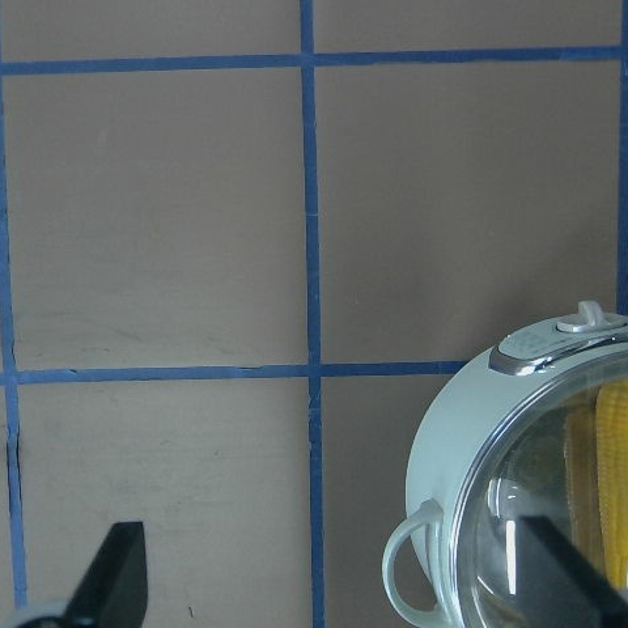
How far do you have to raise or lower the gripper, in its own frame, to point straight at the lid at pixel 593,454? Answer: The gripper's vertical error to the lid at pixel 593,454, expressed in its own frame, is 62 millimeters down.
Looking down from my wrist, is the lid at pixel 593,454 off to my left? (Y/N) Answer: N
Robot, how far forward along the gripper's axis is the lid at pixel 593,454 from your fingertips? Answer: Moving straight along its axis, the tool tip reaches the level of the lid at pixel 593,454 after 242 millimeters.
